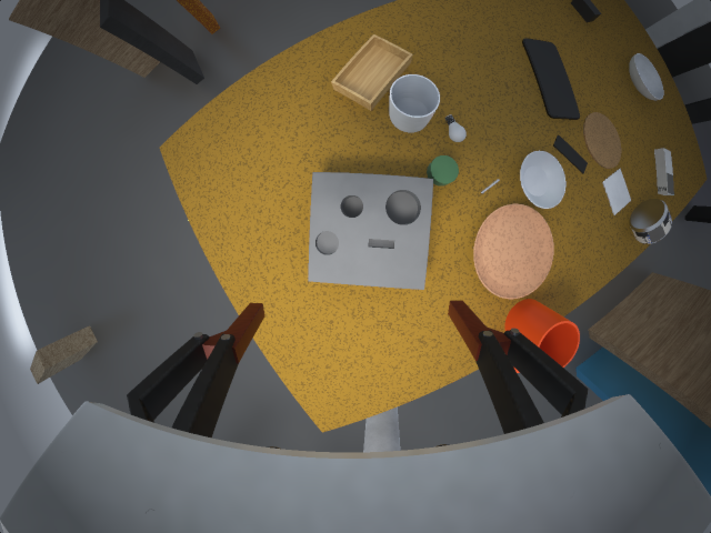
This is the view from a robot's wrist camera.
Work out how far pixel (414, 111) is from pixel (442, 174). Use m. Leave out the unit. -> 0.100
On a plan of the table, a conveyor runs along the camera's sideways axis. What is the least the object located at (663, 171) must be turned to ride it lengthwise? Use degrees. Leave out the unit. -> 89
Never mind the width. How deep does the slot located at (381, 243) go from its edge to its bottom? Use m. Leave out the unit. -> 0.008
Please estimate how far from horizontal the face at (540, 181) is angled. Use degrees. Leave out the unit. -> 0
